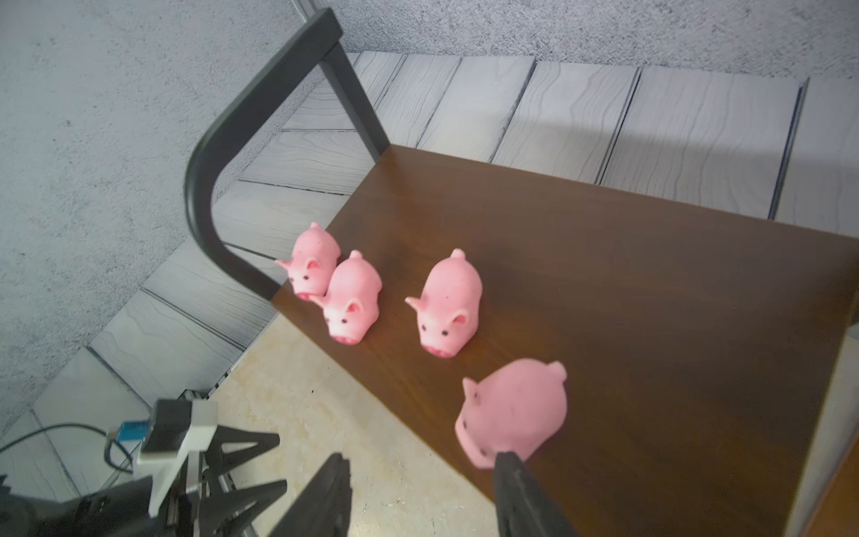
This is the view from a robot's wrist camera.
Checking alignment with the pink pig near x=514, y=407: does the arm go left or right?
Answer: Right.
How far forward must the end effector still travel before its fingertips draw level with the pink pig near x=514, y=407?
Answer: 23 mm.
